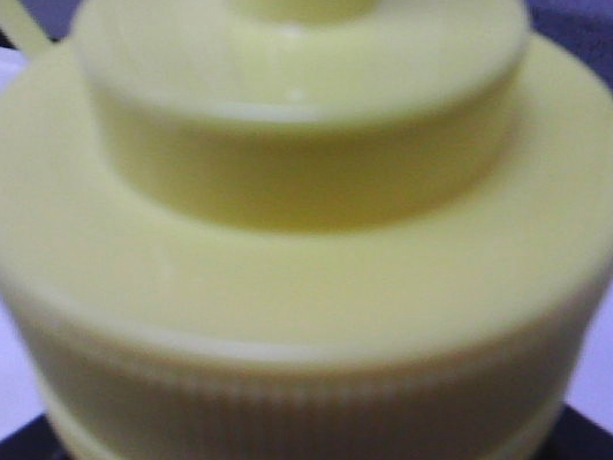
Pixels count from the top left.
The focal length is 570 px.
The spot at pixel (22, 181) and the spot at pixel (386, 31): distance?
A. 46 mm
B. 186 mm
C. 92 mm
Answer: A
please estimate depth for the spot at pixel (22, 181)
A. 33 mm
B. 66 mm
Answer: B
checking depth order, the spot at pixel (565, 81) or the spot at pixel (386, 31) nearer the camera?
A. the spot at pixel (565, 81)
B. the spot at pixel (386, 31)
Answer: B
